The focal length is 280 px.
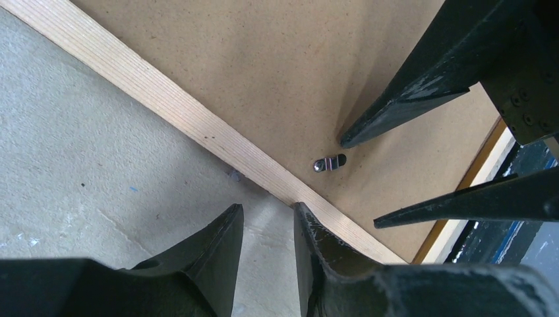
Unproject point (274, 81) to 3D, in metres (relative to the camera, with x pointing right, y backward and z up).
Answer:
(-0.005, -0.139, 0.039)

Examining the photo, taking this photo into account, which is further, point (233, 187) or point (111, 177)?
point (233, 187)

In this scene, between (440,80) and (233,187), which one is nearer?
(440,80)

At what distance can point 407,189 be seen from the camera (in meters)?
0.198

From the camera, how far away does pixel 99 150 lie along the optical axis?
122 millimetres

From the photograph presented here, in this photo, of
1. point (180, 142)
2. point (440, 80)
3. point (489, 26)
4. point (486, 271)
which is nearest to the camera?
point (486, 271)

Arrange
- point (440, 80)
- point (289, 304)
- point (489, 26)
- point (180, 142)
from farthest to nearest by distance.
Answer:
1. point (289, 304)
2. point (180, 142)
3. point (440, 80)
4. point (489, 26)

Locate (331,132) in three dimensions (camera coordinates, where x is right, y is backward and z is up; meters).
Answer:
(0.027, -0.160, 0.016)

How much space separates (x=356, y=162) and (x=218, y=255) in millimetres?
113

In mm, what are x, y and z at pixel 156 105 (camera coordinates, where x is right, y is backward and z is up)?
(-50, -112, 22)

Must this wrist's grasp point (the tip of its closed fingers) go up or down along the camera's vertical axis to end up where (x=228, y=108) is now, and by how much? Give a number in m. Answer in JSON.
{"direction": "up", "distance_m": 0.049}

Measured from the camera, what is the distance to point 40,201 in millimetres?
117

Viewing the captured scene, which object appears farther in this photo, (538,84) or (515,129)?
(515,129)

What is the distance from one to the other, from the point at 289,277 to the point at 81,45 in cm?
16.2

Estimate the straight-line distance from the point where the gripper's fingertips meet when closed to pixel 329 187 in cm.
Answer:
4.1

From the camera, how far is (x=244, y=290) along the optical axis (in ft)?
0.561

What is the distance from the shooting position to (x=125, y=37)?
0.109m

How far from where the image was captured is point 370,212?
186 mm

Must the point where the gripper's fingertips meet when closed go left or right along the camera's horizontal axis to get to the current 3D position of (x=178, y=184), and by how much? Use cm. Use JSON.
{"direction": "left", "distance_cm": 4.4}

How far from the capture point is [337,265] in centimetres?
7.1

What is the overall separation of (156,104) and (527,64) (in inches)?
5.66

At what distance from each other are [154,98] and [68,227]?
70 millimetres

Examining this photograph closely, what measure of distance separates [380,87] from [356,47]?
0.094 ft

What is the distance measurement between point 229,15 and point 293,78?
0.041 m

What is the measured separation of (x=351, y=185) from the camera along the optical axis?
0.574ft

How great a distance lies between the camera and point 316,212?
0.160 m

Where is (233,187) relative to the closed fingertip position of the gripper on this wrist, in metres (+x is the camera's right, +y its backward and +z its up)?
(-0.019, -0.003, 0.011)
